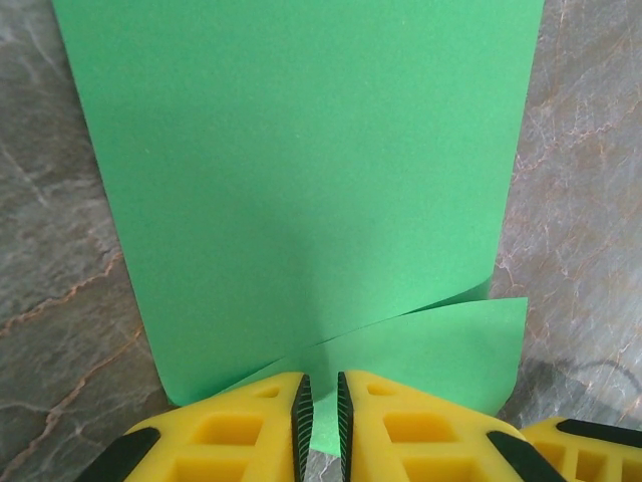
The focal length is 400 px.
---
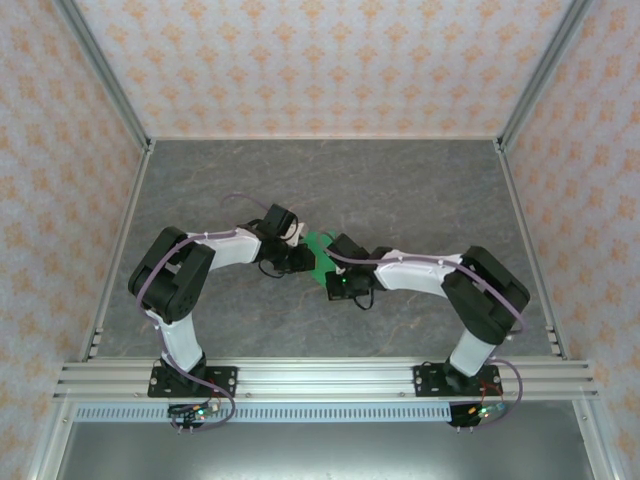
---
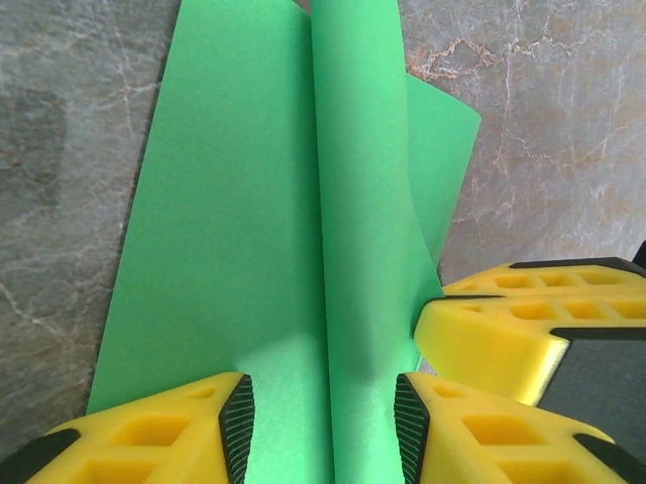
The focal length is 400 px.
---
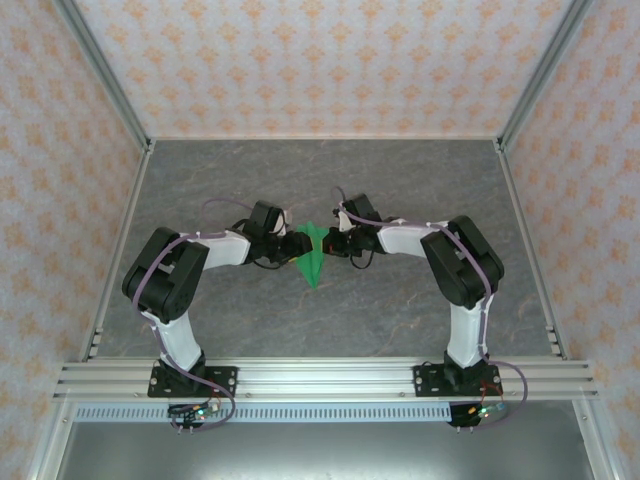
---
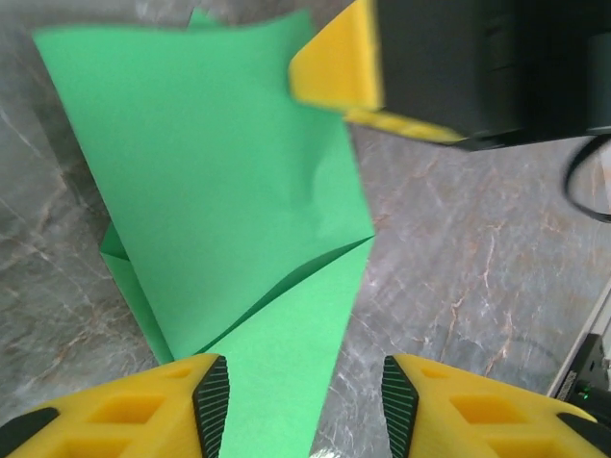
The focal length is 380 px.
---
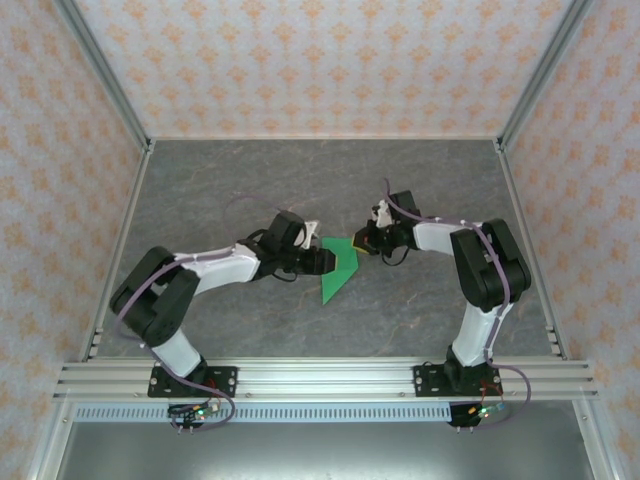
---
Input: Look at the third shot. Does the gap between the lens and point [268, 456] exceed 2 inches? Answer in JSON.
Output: {"result": true}
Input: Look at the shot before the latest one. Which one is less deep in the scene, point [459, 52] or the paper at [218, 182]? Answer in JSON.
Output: {"result": "point [459, 52]"}
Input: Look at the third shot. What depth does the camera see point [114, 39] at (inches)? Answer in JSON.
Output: {"result_in": 2.6}
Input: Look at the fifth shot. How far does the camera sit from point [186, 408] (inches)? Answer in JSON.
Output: {"result_in": 2.6}
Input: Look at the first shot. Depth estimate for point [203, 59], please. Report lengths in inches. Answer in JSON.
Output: {"result_in": 2.5}
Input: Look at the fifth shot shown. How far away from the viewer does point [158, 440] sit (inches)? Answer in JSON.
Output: {"result_in": 2.2}
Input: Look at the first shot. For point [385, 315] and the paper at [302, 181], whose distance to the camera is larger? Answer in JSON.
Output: {"result": "point [385, 315]"}
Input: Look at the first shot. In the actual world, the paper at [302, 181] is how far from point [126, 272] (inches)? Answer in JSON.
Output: {"result_in": 1.4}
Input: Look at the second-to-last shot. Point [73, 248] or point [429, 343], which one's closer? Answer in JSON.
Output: {"result": "point [73, 248]"}
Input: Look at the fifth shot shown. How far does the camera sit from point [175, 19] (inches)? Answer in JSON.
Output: {"result_in": 5.4}
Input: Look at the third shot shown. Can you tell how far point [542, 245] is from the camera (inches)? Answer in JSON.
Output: {"result_in": 8.1}
